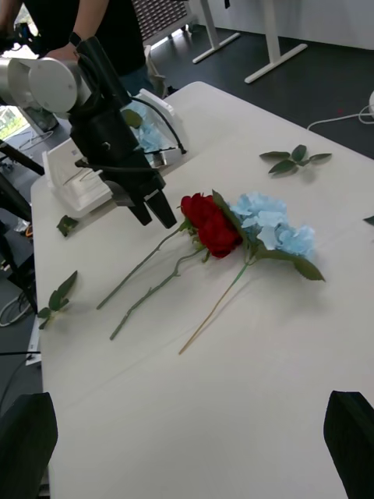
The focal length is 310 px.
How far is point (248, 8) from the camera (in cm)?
275.5
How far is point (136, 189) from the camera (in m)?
0.471
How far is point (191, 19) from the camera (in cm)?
358.5
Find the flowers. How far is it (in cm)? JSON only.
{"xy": [209, 224], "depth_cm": 52.6}
